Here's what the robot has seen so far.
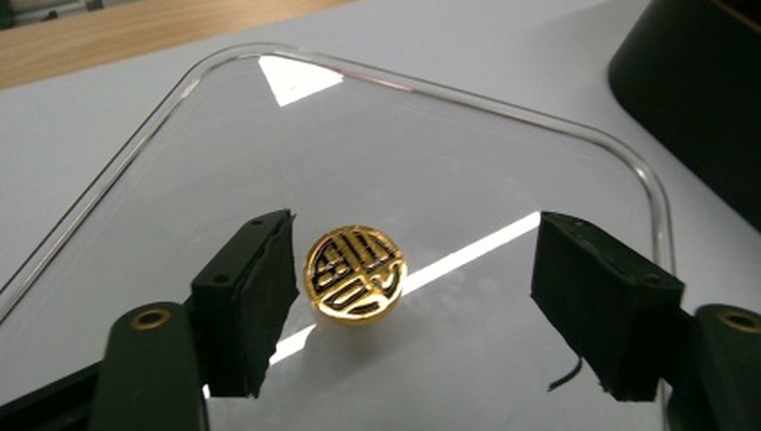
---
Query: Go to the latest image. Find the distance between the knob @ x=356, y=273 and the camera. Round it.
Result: ~14 cm
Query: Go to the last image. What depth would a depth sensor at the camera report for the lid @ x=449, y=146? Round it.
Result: ~20 cm
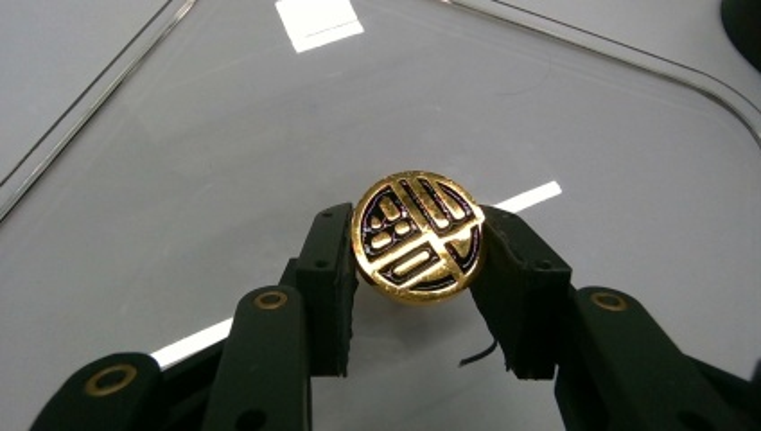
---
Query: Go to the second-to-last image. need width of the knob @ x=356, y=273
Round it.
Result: ~3 cm
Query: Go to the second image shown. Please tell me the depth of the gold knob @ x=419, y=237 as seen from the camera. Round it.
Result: ~9 cm
